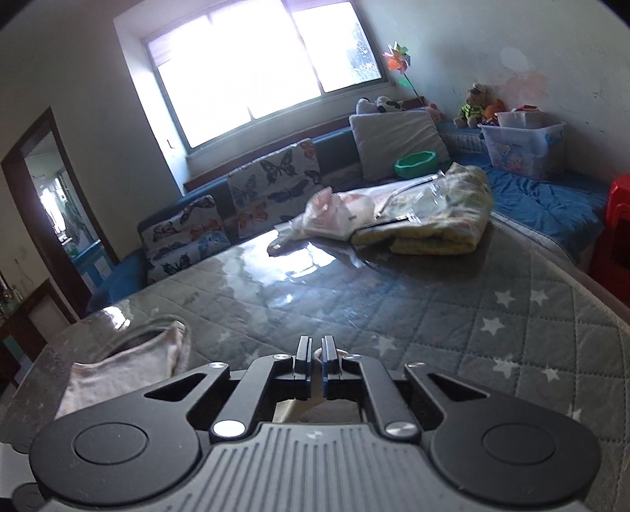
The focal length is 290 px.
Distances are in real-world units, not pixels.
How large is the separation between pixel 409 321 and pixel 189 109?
2881 millimetres

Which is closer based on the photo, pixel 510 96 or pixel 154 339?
pixel 154 339

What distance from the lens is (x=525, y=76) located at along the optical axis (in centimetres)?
94.7

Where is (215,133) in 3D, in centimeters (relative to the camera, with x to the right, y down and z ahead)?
(-94.3, -131.5, 244.5)

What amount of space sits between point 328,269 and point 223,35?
9.528 feet

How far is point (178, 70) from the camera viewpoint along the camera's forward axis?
2.085 meters

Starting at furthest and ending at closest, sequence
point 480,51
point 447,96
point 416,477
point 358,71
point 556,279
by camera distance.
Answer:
point 358,71 > point 447,96 > point 480,51 > point 556,279 > point 416,477

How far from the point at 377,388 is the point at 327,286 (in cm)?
30.2

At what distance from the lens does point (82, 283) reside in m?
2.304

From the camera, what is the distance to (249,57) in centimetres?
216.8

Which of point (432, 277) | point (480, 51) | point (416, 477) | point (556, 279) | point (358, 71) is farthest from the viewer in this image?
point (358, 71)

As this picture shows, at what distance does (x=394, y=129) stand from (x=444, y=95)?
0.571m

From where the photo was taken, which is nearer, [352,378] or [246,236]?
[352,378]

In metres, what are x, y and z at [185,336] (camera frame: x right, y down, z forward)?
(-0.192, 0.096, 0.397)

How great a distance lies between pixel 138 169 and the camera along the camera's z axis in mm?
1788

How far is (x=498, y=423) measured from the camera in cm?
4.9

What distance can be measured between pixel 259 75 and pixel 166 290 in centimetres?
254.4

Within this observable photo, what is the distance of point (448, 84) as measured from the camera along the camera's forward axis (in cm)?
161.0

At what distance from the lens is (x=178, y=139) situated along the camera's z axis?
2.275 m

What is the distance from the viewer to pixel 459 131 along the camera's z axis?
1512mm

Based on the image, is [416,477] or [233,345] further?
[233,345]

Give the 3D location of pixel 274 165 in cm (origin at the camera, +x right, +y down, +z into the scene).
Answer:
(-25.7, -67.5, 175.7)

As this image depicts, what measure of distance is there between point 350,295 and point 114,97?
232.7 cm
